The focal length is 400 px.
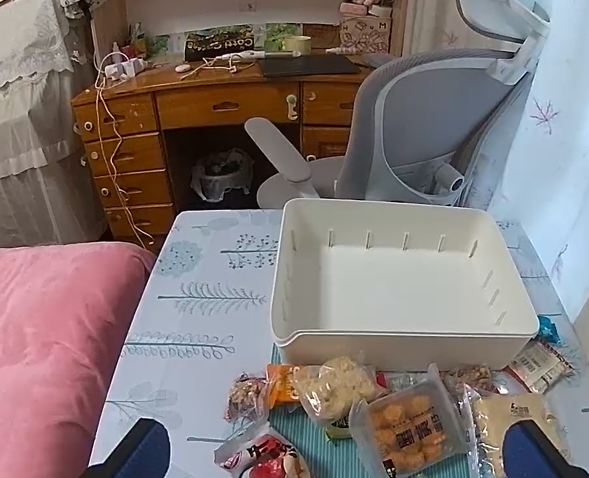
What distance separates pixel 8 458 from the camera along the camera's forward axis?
45.9 cm

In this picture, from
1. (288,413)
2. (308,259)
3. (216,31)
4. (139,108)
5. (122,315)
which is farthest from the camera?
(216,31)

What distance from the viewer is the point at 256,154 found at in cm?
179.6

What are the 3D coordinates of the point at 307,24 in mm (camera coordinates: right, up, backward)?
(33, 913, -1505)

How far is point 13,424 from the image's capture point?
512 millimetres

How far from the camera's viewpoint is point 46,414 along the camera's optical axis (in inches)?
21.14

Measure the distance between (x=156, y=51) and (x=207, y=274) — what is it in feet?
4.75

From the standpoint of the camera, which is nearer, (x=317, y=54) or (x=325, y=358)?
(x=325, y=358)

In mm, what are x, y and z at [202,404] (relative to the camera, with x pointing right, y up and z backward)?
(-110, -186, -421)

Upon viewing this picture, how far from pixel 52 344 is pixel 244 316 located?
0.43 meters

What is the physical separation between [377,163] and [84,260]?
2.169ft

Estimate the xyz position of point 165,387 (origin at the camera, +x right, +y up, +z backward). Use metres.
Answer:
(-0.160, -0.172, -0.439)

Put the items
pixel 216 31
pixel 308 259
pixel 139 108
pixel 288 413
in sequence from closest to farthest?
pixel 288 413
pixel 308 259
pixel 139 108
pixel 216 31

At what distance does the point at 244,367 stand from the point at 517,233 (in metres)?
0.55

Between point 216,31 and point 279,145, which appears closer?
point 279,145

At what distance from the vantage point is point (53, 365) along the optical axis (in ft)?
2.02

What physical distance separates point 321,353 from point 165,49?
1.65 m

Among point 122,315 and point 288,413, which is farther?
point 122,315

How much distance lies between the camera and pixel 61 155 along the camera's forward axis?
132.0cm

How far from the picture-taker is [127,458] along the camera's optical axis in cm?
8.3

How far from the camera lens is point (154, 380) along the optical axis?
17.60 inches

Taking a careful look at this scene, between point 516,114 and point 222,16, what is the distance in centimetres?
127.6

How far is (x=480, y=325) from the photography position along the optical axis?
1.635 feet
